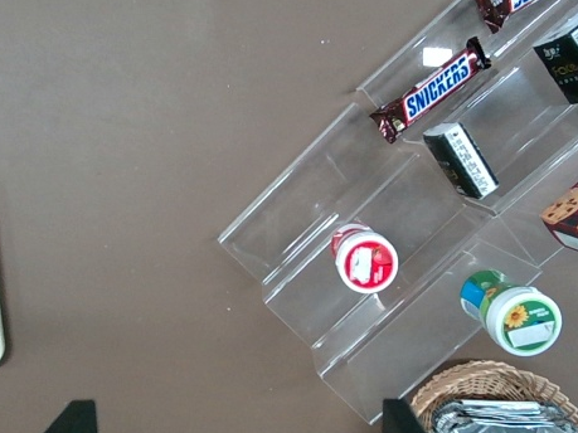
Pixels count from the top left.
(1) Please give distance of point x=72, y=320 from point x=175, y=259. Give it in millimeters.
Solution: 155 millimetres
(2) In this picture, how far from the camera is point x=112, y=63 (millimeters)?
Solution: 580 millimetres
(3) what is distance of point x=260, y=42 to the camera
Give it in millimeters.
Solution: 579 millimetres
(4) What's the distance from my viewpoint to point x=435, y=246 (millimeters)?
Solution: 610 millimetres
